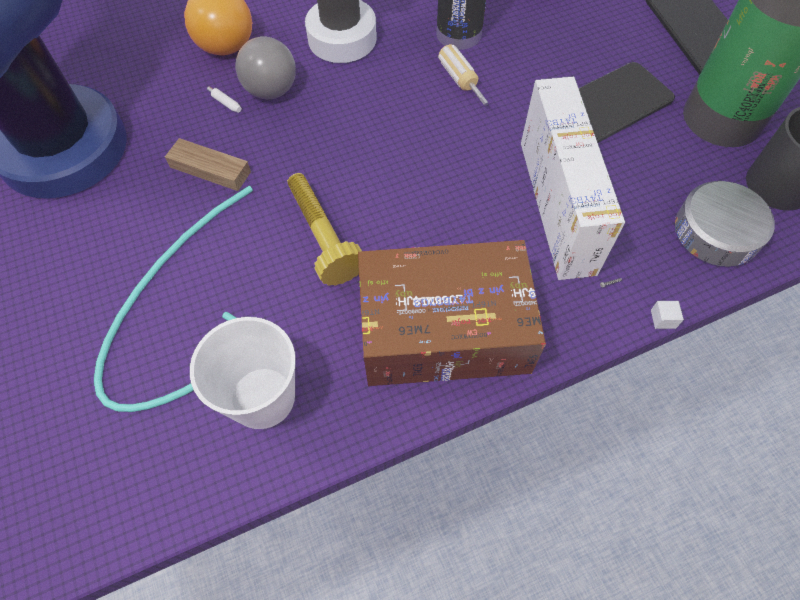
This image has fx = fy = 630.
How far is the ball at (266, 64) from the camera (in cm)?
65.1
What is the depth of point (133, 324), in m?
0.603
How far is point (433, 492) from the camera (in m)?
1.416
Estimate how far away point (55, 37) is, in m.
0.795
